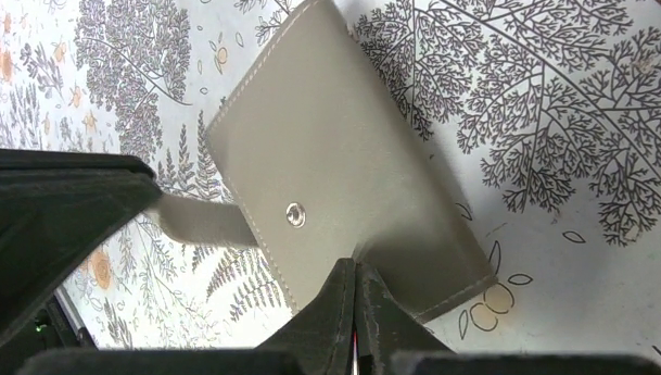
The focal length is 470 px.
farther item, the spot at (569, 366) vs the spot at (11, 176): spot at (11, 176)
distance camera to the spot at (608, 8) (millimetres): 112
the spot at (560, 200) range from camera (millimetres): 121
the spot at (604, 114) camera depth (millimetres): 113
d_depth(the spot at (295, 265), the spot at (504, 135)) (millimetres): 34
